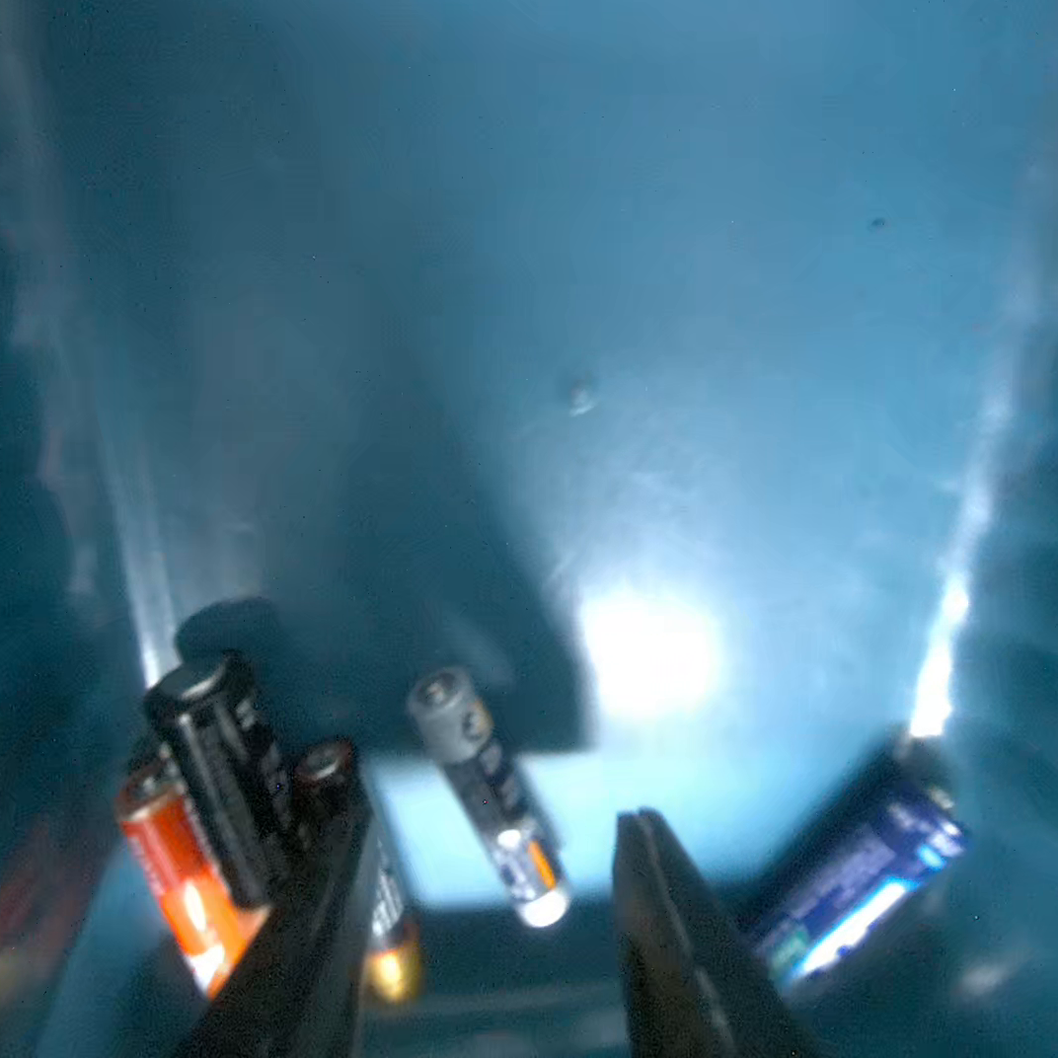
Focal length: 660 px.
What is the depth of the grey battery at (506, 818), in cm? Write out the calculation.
Physical span ≈ 4.5 cm
Opposite edges: (427, 676), (561, 917)
Span in pixels = √((561 − 427)² + (917 − 676)²) = 276 px
Distance from the camera = focal length × physical span ÷ span in pixels = 660 × 4.5 ÷ 276 = 10.8 cm
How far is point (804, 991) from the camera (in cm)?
11.5
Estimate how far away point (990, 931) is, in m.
0.107
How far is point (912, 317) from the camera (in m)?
0.096
